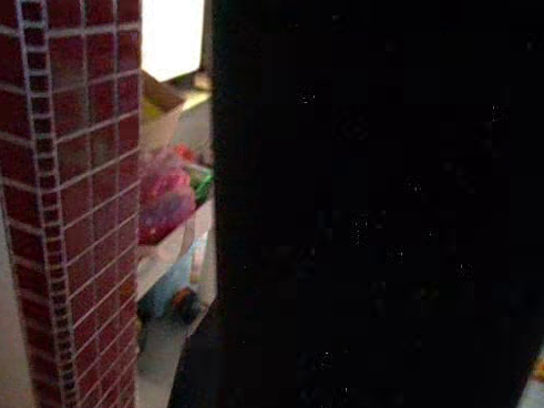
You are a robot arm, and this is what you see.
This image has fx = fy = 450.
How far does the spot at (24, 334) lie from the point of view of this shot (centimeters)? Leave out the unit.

52.9

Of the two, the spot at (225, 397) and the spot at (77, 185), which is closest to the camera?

spot at (225, 397)

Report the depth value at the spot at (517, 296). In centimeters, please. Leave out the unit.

6.2

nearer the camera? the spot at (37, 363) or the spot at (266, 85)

spot at (266, 85)

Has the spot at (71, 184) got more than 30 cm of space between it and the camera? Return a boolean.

true

